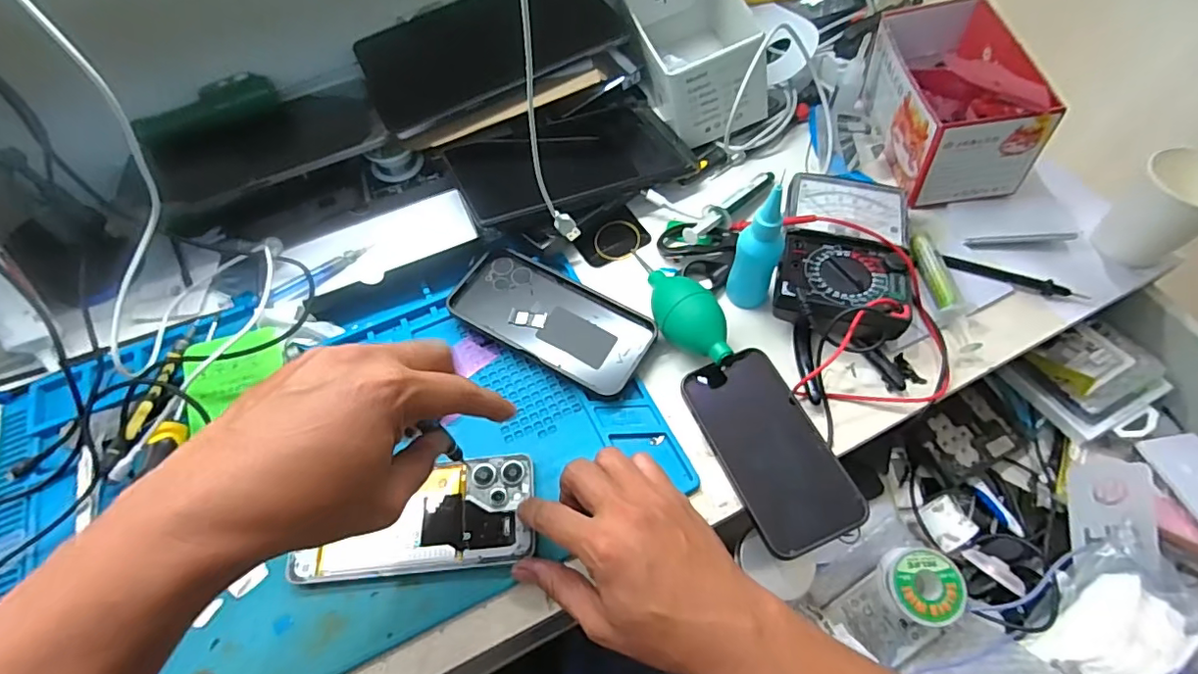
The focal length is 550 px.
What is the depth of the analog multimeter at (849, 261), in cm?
46.5
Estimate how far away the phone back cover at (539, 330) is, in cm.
46.4
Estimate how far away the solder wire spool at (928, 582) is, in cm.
42.3
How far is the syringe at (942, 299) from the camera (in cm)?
45.9
